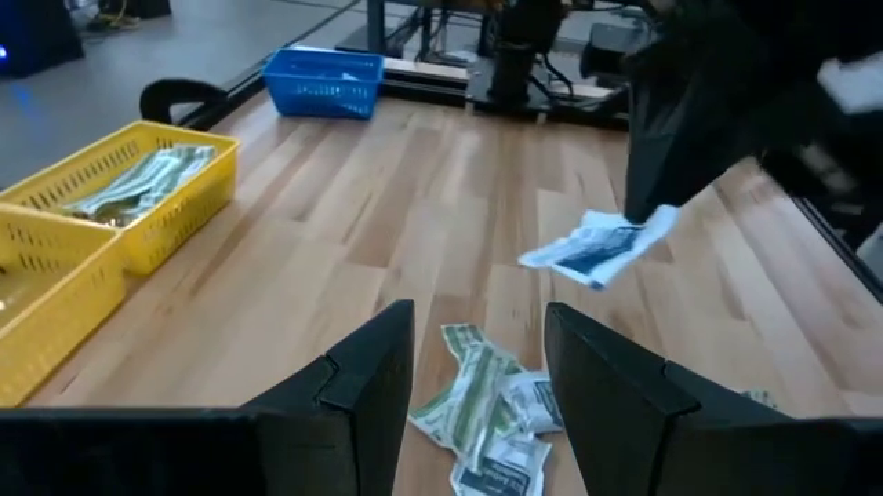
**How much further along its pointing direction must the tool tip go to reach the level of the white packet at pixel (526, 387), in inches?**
Projected onto the approach axis, the distance from the fingertips to the white packet at pixel (526, 387) comes to 6.2 inches.

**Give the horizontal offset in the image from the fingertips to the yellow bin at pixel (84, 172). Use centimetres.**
The left-right offset of the yellow bin at pixel (84, 172) with respect to the end effector is 32.2 centimetres left.

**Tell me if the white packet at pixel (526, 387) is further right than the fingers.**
yes

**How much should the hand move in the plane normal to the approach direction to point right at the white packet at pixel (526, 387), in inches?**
Aligning the claw with the white packet at pixel (526, 387) in the gripper's frame takes 1.8 inches right and 5.3 inches down.

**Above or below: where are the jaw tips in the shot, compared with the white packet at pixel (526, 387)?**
The jaw tips appear above the white packet at pixel (526, 387) in the shot.

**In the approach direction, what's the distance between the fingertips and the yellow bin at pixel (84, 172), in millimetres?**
Moving straight along its axis, the tool tip reaches the level of the yellow bin at pixel (84, 172) after 286 millimetres.

